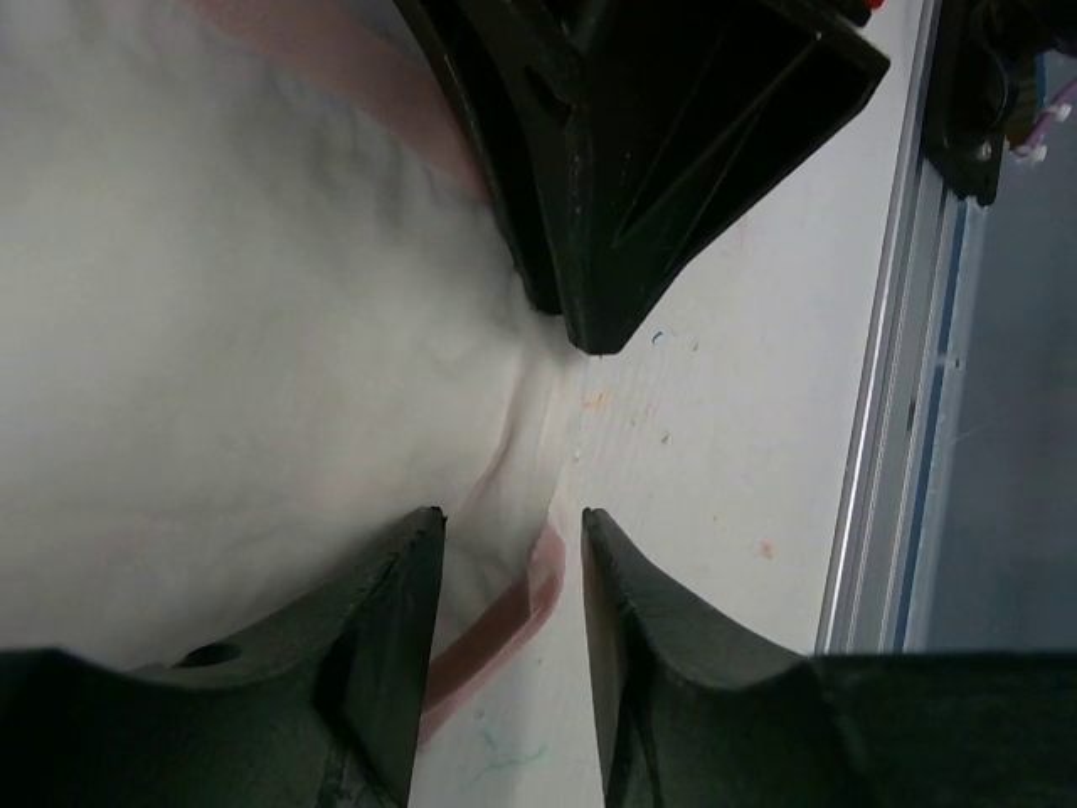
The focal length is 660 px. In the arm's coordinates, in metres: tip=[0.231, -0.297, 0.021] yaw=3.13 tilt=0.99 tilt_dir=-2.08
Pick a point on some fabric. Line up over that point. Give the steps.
Fabric: at (275, 344)
Going straight down, the gripper lands at: (481, 509)
Offset right in the picture ≈ -0.048 m
Offset up in the picture ≈ 0.037 m
Picture right, in the arm's axes = (cos(yaw), sin(yaw)) = (cos(3.13), sin(3.13)) = (-1.000, 0.012)
Picture up, in the arm's axes = (-sin(yaw), cos(yaw)) = (-0.012, -1.000)
Move = offset right × picture right + offset up × picture up = -0.048 × (-1.000, 0.012) + 0.037 × (-0.012, -1.000) = (0.048, -0.038) m
Goal = tip + move = (0.231, -0.297) + (0.048, -0.038) = (0.279, -0.335) m
Distance to move = √(0.048² + (-0.038)²) = 0.061 m
Lined up to begin with (within 0.02 m)? 0.061 ≥ 0.02, so no
